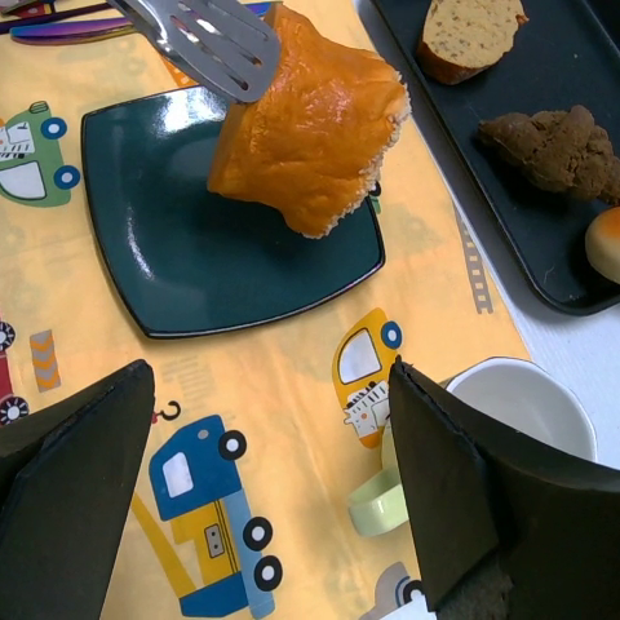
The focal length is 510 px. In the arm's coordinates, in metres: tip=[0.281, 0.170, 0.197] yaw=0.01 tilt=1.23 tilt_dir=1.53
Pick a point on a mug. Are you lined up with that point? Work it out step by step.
Mug: pixel (512, 390)
Where the gripper would land, going straight down: (237, 438)
Offset right in the picture ≈ 0.131 m
Offset up in the picture ≈ 0.017 m
Picture right, in the arm's axes = (cos(yaw), sin(yaw)) = (cos(0.01), sin(0.01)) = (1.000, 0.010)
Picture up, in the arm's axes = (-sin(yaw), cos(yaw)) = (-0.010, 1.000)
Move = offset right × picture right + offset up × picture up = 0.131 × (1.000, 0.010) + 0.017 × (-0.010, 1.000) = (0.131, 0.018) m
New position = tip + move = (0.281, 0.170) + (0.131, 0.018) = (0.412, 0.188) m
Distance to move = √(0.131² + 0.018²) = 0.132 m
Lined up (within 0.02 m)? 0.132 ≥ 0.02, so no
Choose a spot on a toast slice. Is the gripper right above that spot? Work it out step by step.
Toast slice: pixel (468, 35)
Where the gripper would land, going straight down: (237, 438)
Offset right in the picture ≈ 0.174 m
Offset up in the picture ≈ 0.326 m
Picture right, in the arm's axes = (cos(yaw), sin(yaw)) = (cos(0.01), sin(0.01)) = (1.000, 0.010)
Picture up, in the arm's axes = (-sin(yaw), cos(yaw)) = (-0.010, 1.000)
Move = offset right × picture right + offset up × picture up = 0.174 × (1.000, 0.010) + 0.326 × (-0.010, 1.000) = (0.171, 0.328) m
New position = tip + move = (0.281, 0.170) + (0.171, 0.328) = (0.452, 0.498) m
Distance to move = √(0.171² + 0.328²) = 0.370 m
Lined up (within 0.02 m)? 0.370 ≥ 0.02, so no
